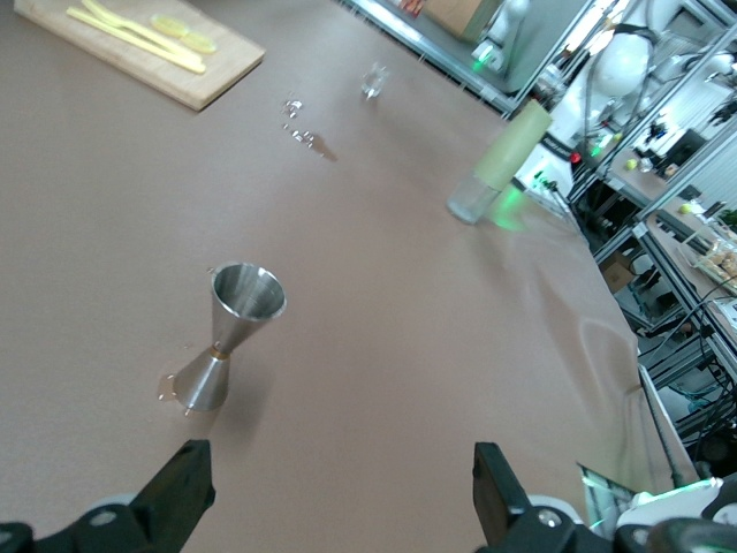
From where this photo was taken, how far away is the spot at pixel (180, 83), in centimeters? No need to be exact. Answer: Estimated at 62 cm.
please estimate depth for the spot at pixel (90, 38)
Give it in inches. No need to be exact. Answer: Depth: 23 in.
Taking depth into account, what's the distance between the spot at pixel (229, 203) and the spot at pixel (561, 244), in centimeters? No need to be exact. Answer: Estimated: 83 cm.
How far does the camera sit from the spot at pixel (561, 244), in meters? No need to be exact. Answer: Roughly 1.07 m.
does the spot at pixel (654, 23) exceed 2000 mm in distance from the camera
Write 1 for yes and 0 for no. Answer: 0
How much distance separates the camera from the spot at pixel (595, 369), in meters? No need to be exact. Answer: The camera is 0.72 m from the spot at pixel (595, 369).
